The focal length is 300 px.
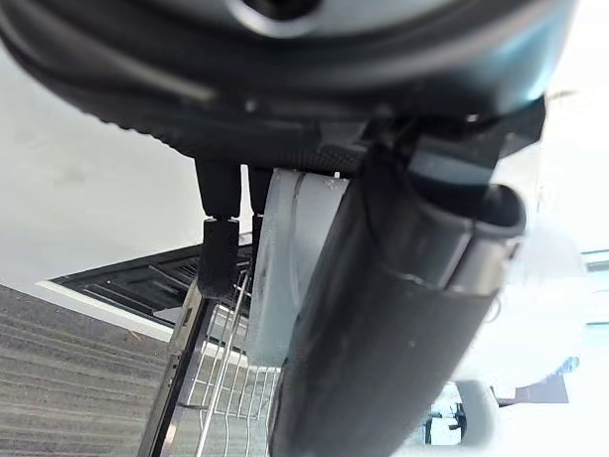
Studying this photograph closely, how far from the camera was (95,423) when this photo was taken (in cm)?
63.6

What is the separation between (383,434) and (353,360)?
0.023 metres

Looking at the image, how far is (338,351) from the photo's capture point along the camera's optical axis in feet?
0.194

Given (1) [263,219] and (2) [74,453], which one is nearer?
(1) [263,219]

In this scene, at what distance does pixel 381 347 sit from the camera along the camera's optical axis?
0.055 meters

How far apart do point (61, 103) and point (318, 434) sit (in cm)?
23.2

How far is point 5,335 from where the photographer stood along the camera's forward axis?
552 mm

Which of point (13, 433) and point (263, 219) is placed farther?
point (13, 433)

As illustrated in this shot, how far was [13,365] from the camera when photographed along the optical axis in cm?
55.1

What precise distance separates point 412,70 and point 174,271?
0.409 m

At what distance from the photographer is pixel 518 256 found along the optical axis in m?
0.097

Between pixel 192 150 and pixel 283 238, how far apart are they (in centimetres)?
3.9

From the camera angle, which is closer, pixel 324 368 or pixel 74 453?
pixel 324 368

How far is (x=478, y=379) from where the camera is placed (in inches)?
4.36

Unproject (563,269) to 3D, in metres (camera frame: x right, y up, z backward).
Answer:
(0.085, -0.013, -0.094)

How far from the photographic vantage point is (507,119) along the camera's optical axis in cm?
5.2

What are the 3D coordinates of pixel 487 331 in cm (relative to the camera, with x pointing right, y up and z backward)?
(6.3, -3.6, -10.0)

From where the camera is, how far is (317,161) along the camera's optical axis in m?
0.090

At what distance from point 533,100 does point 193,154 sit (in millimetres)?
98

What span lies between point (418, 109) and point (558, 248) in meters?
0.084

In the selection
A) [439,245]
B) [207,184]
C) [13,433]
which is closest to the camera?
[439,245]

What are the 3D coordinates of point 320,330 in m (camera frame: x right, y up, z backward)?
(0.003, -0.021, -0.062)

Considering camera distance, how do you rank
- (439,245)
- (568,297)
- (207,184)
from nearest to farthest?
(439,245)
(568,297)
(207,184)
